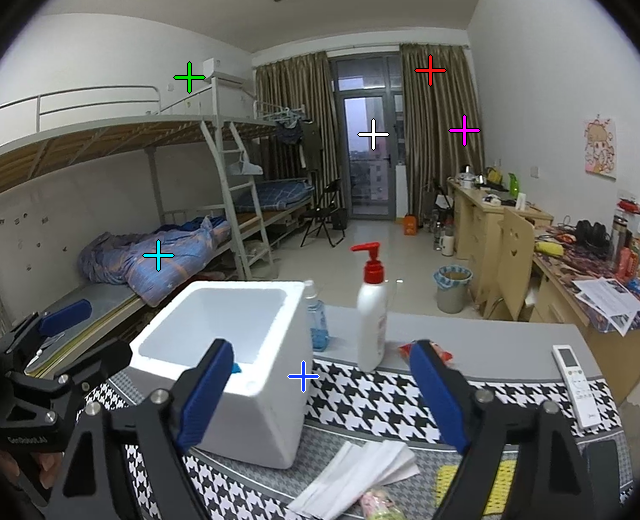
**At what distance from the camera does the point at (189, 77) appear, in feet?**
7.7 ft

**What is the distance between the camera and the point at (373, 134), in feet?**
11.5 ft

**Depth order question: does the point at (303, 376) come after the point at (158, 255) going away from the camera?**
no

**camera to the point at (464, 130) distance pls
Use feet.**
9.4 ft

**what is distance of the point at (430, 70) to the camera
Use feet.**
8.8 ft

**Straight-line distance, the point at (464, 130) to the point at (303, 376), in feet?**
12.4 ft

